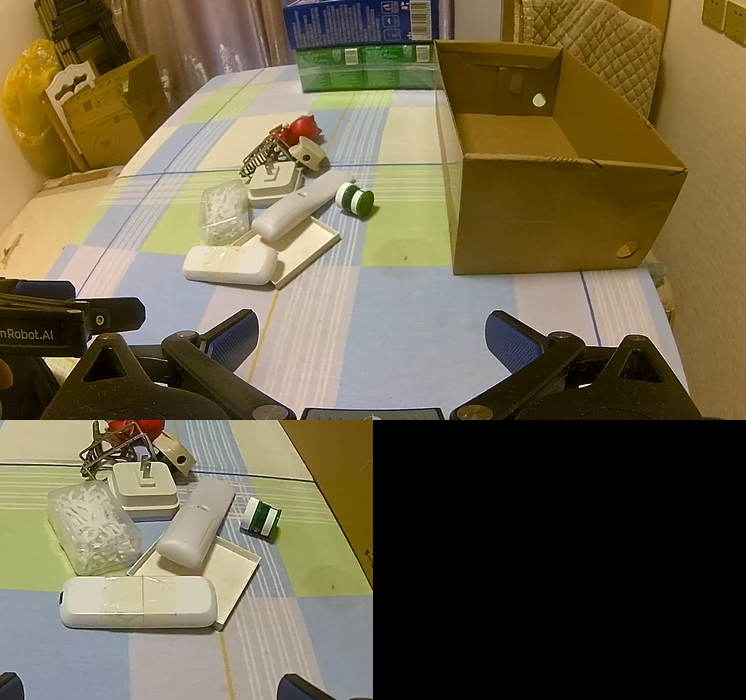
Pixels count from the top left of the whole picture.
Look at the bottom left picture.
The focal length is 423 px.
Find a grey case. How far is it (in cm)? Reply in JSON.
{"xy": [197, 524], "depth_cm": 35.8}
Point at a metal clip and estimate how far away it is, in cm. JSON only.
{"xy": [104, 451], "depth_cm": 42.8}
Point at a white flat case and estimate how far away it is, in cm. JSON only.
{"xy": [136, 603], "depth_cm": 30.2}
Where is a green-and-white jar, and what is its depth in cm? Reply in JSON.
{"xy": [260, 518], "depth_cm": 38.3}
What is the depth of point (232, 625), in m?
0.33
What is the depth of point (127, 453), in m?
0.44
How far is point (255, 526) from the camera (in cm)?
38.7
